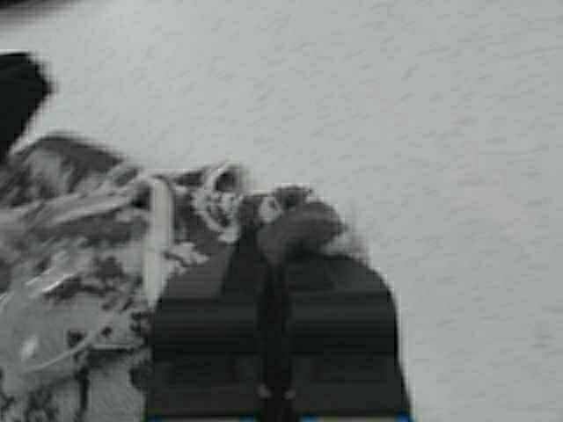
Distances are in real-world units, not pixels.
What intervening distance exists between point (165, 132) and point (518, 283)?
192mm

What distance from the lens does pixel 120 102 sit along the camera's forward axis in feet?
1.076

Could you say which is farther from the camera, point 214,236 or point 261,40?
point 261,40

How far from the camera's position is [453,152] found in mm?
255

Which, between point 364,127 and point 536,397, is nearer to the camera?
point 536,397

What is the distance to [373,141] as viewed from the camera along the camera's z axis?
268mm

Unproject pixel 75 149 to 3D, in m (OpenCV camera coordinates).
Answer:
(-0.114, -0.024, 0.283)

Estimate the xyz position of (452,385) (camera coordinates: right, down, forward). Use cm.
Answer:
(5.1, 6.5, 19.6)

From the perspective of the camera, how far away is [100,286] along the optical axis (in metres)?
0.236

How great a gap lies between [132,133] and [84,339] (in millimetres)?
127

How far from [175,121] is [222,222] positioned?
0.293 feet

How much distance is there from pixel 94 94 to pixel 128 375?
187 mm

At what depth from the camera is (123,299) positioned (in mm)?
229

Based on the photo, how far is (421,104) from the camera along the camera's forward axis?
27.6cm

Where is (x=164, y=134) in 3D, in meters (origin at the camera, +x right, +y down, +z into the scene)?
(-0.075, -0.034, 0.304)

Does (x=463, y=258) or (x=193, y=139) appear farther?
(x=193, y=139)

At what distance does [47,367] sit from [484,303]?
0.169 m

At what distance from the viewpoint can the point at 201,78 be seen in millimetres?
325

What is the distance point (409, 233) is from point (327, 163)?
5.5 cm

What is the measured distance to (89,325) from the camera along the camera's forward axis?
225 mm

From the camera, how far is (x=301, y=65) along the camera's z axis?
12.29 inches
